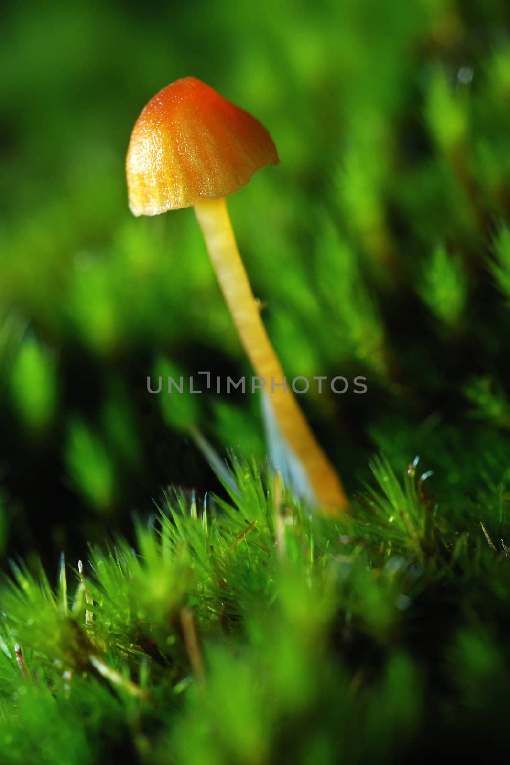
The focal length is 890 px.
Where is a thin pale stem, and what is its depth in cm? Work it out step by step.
Location: (266, 353)
Endpoints: (200, 201), (332, 513)
Apparent span = √((332 - 200)² + (513 - 201)²) = 339 px
Real span ≈ 2.7 cm
Distance from the camera = focal length × real span / apparent span = 890 × 2.7 / 339 = 7.1 cm
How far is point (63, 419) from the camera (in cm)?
7.8
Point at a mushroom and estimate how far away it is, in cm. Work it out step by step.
Location: (202, 178)
Endpoints: (169, 86), (331, 512)
Apparent span = √((331 - 169)² + (512 - 86)²) = 456 px
Real span ≈ 3.3 cm
Distance from the camera = focal length × real span / apparent span = 890 × 3.3 / 456 = 6.4 cm
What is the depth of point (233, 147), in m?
0.07
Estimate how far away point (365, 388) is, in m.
0.08
